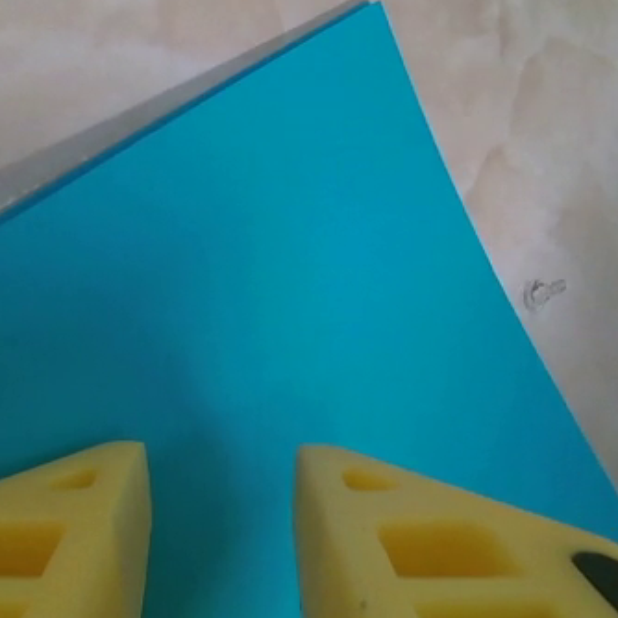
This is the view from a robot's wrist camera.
If we only count the gripper's forward direction, how far is the blue paper located at <259, 280> from the fingertips?
Answer:
about 2.4 cm
Which horizontal and vertical shift centers the end effector on the blue paper located at <259, 280>?
Answer:
0.6 cm right; 1.5 cm up
